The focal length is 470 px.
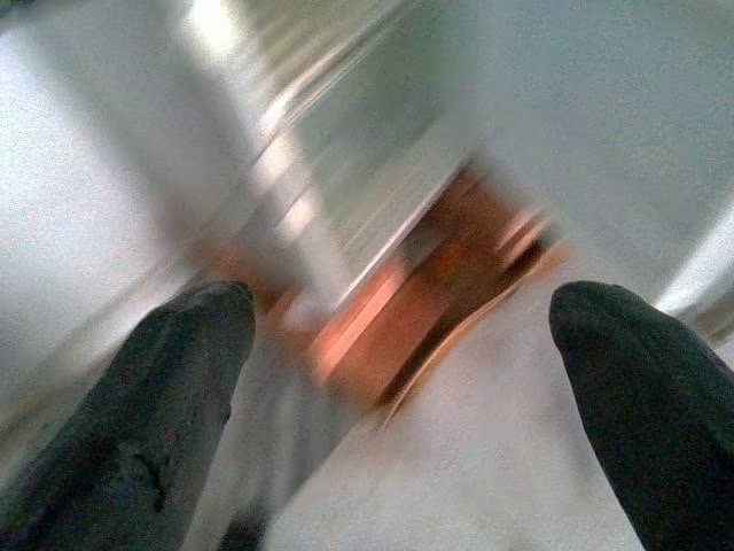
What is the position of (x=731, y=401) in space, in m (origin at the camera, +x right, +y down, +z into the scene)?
(0.048, 0.017, 0.061)

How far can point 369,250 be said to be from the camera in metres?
0.683

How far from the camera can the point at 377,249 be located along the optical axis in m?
0.687

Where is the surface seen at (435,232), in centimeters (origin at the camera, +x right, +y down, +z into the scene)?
(13.5, -7.2, 92.4)

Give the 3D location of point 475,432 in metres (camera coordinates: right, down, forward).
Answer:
(0.177, 0.267, 0.755)

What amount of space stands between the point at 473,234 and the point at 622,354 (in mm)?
796

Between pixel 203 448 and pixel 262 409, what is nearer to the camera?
pixel 203 448

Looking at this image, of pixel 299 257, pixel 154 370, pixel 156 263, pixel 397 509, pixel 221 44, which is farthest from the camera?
pixel 156 263

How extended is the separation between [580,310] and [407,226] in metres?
0.635

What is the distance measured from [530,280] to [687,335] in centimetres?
84.3

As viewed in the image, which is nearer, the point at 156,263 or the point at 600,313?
the point at 600,313

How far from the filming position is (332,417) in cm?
81.2

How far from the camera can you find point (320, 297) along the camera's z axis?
65.2 cm

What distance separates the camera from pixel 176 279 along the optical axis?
3.200 ft

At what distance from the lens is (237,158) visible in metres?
0.436

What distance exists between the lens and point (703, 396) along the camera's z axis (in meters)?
0.061

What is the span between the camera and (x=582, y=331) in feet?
0.292

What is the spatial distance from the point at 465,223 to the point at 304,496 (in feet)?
1.773

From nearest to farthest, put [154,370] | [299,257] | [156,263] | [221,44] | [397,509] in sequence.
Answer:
1. [154,370]
2. [221,44]
3. [299,257]
4. [397,509]
5. [156,263]

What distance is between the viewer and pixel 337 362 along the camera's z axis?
0.791 metres

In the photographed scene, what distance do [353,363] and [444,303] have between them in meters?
0.190

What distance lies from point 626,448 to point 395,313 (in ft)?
2.441

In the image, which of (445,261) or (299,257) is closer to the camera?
(299,257)
